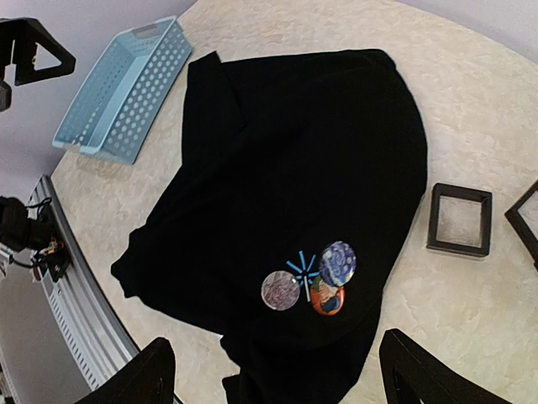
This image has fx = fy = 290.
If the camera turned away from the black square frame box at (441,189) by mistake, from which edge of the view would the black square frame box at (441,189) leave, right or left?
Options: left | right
right
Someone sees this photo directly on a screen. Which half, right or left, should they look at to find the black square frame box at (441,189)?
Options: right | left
right
